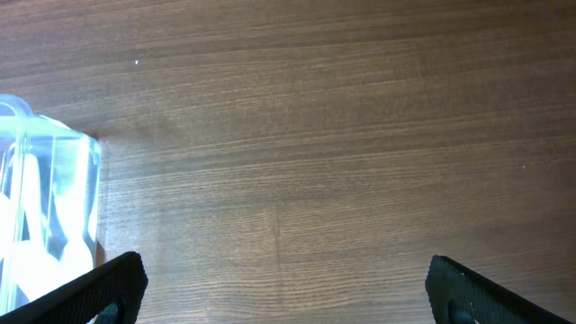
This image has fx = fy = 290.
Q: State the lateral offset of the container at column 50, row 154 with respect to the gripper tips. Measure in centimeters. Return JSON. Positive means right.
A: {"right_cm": -25.1}
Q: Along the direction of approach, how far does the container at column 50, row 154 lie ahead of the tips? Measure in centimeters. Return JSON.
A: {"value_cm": 20.9}
